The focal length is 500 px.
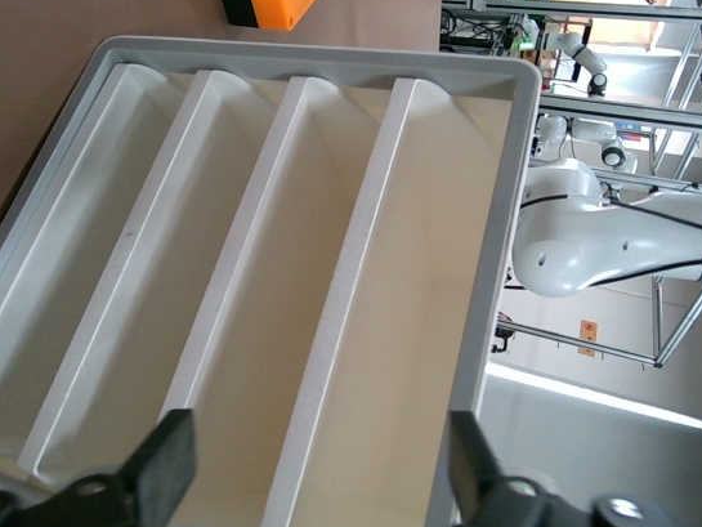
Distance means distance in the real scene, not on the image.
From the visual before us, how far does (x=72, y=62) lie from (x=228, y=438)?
261mm

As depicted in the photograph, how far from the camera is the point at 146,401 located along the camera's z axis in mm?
272

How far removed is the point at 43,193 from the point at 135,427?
0.156 metres

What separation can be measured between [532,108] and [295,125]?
0.131m

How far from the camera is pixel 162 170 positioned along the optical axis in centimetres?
29.4

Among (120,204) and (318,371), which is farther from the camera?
(120,204)

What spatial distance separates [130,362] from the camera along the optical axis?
0.908 feet

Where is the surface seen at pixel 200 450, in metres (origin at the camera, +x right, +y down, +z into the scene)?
(-0.072, 0.089, 0.239)

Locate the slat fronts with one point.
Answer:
(285, 262)

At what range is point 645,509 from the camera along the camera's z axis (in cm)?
9.9

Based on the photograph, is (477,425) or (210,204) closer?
(477,425)

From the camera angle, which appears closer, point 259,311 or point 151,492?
point 151,492

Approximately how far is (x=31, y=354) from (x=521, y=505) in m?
0.306

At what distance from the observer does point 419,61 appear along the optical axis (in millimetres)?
276

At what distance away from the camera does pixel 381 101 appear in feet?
0.985

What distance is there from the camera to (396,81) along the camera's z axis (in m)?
0.278

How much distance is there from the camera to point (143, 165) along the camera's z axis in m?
0.356

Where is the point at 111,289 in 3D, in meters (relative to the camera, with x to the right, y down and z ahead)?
(-0.131, 0.014, 0.272)
